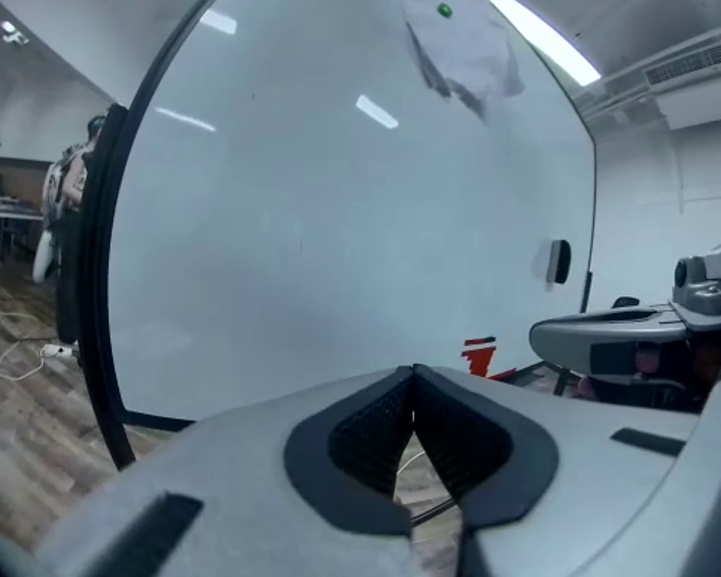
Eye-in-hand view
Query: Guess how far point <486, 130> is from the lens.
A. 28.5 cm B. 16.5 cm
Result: A
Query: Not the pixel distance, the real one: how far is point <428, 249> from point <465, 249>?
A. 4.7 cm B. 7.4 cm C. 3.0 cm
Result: B
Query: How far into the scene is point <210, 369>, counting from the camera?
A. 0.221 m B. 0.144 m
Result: A
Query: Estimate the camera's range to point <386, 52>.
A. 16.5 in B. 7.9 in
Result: B
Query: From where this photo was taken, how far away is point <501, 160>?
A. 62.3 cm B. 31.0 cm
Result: B
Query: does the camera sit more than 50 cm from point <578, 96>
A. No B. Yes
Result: B
